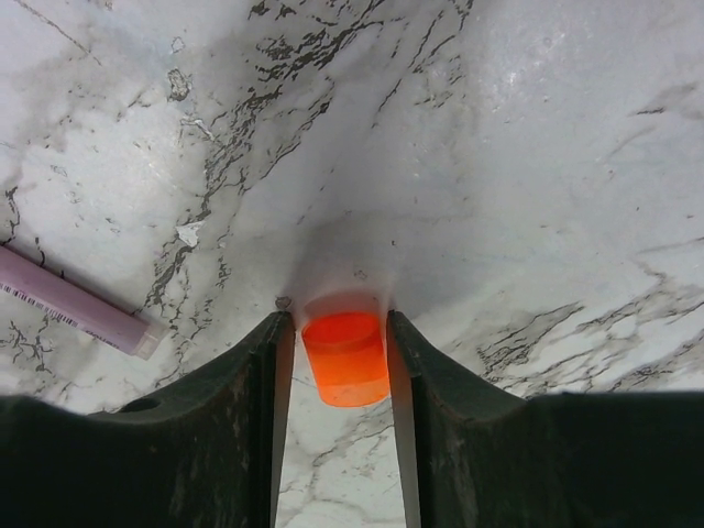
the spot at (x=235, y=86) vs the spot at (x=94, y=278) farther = The spot at (x=94, y=278)
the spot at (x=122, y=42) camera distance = 10.4 centimeters
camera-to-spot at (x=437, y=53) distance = 10.4 centimeters
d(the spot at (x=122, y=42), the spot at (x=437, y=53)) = 7.7 centimeters
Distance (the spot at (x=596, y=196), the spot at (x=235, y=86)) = 10.5 centimeters
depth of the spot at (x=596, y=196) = 12.5 centimeters
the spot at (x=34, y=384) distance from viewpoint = 17.3 centimeters
